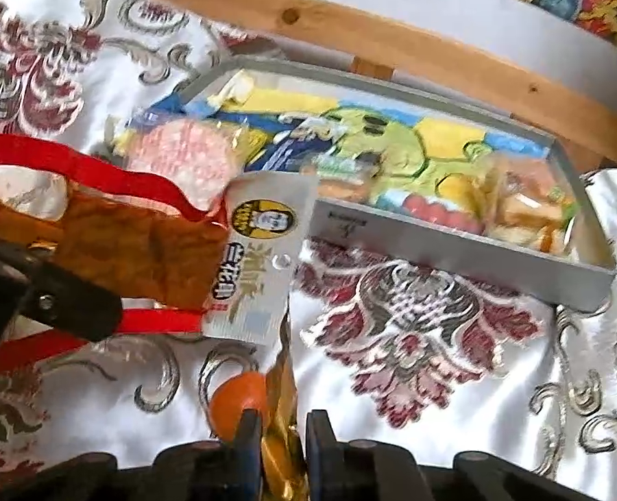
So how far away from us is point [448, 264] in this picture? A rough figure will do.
0.31 metres
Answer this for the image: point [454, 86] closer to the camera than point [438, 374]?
no
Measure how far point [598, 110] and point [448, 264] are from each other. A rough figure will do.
0.35 metres
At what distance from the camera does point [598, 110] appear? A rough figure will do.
0.50 metres
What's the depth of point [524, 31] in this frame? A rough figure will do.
0.55 metres
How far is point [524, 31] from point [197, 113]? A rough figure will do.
0.41 metres
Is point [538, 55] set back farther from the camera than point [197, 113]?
yes
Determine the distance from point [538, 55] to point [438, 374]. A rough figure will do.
0.47 metres
